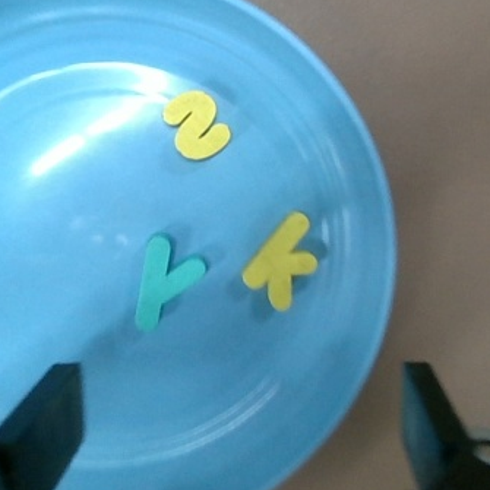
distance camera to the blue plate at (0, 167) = 20 cm
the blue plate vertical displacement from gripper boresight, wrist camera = up: 6 cm
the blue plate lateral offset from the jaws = left: 9 cm
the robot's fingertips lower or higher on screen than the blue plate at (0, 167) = lower
